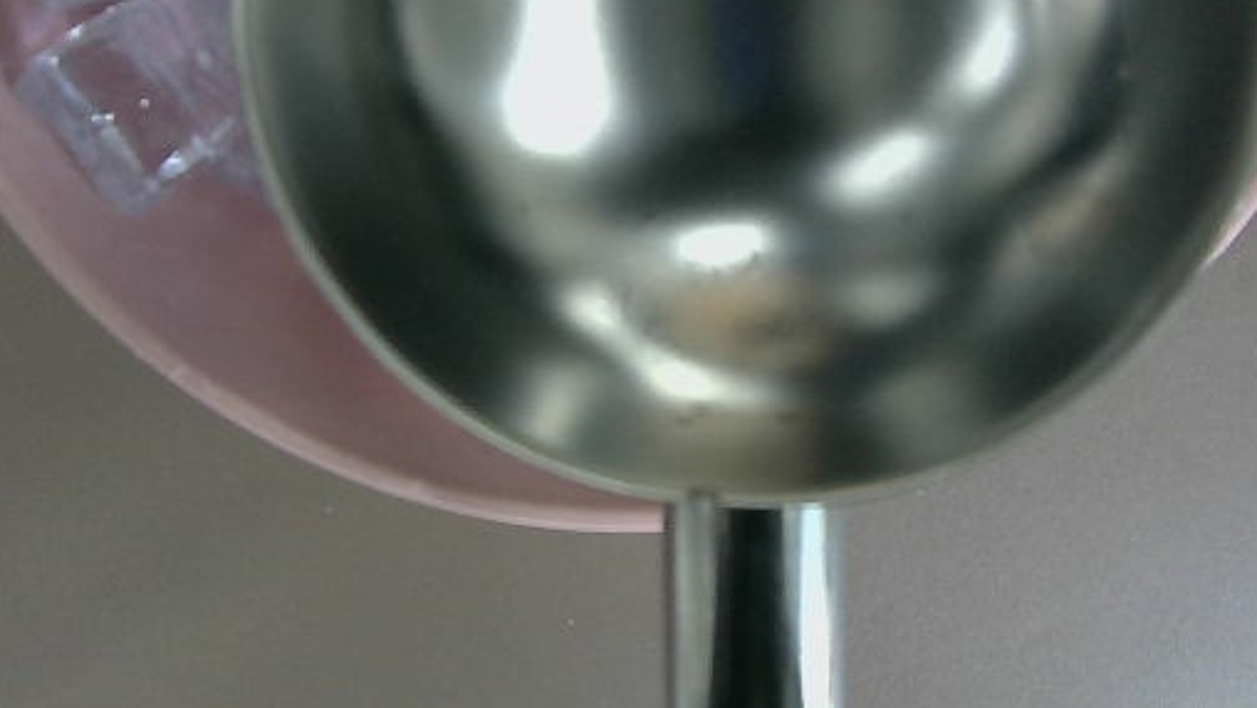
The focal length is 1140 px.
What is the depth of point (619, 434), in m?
0.11
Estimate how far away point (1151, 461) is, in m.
0.28
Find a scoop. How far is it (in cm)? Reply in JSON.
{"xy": [765, 16], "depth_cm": 11.8}
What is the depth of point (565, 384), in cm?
11.2
